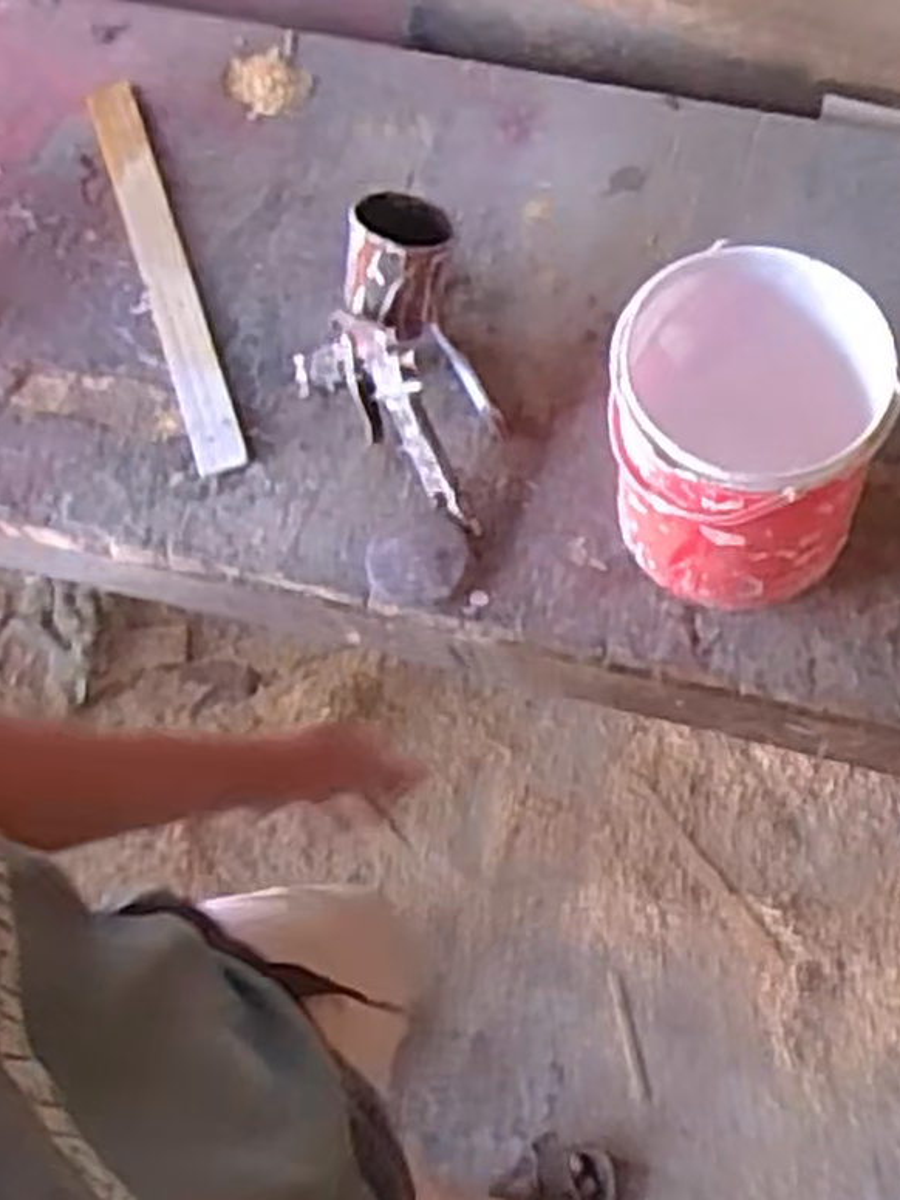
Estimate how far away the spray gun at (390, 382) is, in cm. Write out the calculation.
Opposite edges: (383, 190), (470, 533)
Actual size ≈ 26.9 cm
Size in the image = sqrt((470 - 383)^2 + (533 - 190)^2) = 354 px
Focal length ≈ 1230 px
Depth = focal length * actual size / size in the image = 1230 * 26.9 / 354 = 93.5 cm
